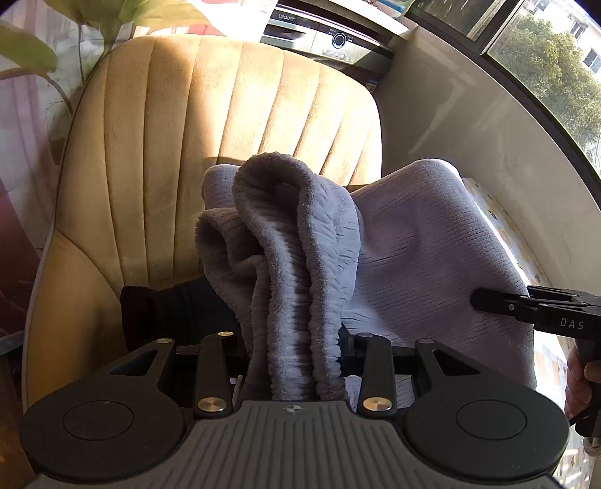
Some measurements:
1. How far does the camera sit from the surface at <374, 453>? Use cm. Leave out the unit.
4.4
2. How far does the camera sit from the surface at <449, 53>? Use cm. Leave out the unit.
59.4
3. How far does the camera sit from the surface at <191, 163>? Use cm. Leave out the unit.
32.7
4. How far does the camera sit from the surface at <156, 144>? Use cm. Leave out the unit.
28.5
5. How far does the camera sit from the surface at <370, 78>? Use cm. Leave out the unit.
76.3
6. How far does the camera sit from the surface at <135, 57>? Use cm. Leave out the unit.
21.5
